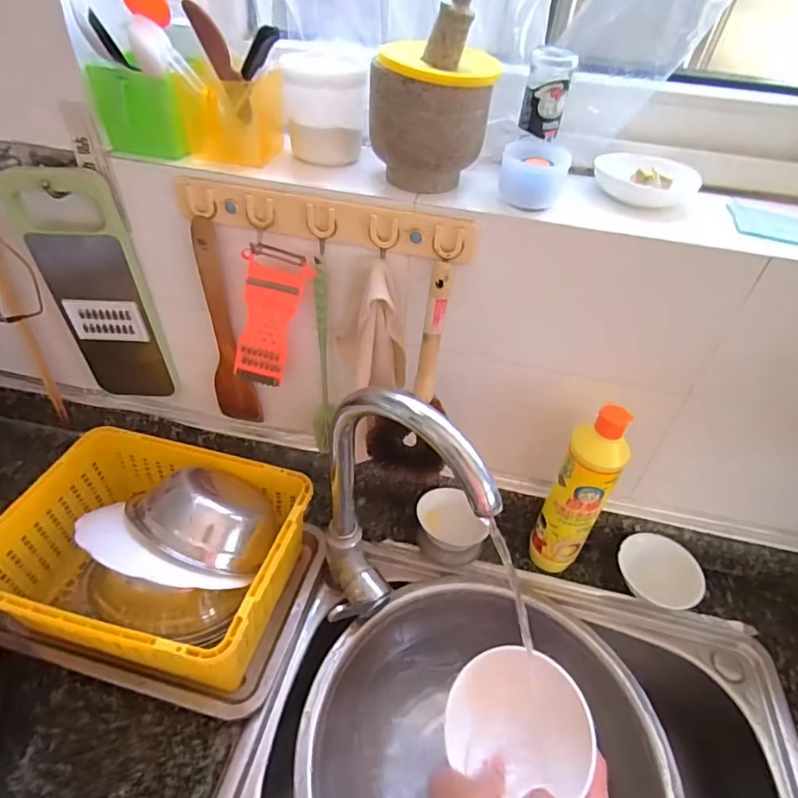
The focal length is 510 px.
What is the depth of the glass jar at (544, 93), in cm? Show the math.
Endpoints: (559, 47), (533, 136)
Real size ≈ 8.4 cm
Size in the image = √((559 - 533)² + (136 - 47)²) = 93 px
Distance = focal length · real size / size in the image = 510 · 8.4 / 93 = 46.1 cm
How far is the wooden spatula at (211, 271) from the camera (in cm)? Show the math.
Endpoints: (191, 219), (243, 420)
Real size ≈ 24.0 cm
Size in the image = √((243 - 191)² + (420 - 219)²) = 208 px
Distance = focal length · real size / size in the image = 510 · 24.0 / 208 = 58.8 cm
